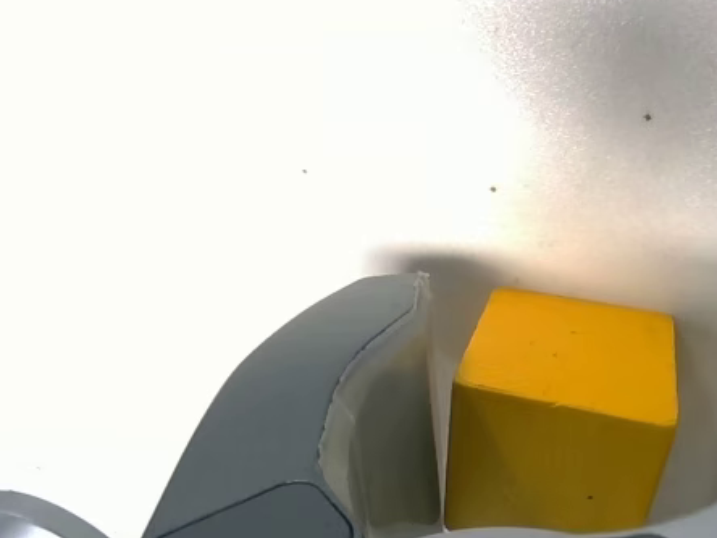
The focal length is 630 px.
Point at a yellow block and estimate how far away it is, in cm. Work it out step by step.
Position in the image: (564, 395)
Edge pixels: (453, 406), (675, 422)
Apparent size = √((675 - 453)² + (422 - 406)²) = 223 px
Real size ≈ 3.9 cm
Depth = focal length × real size / apparent size = 630 × 3.9 / 223 = 11.0 cm
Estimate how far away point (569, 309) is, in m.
0.138
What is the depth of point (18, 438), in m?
0.242
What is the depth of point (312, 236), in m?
0.155
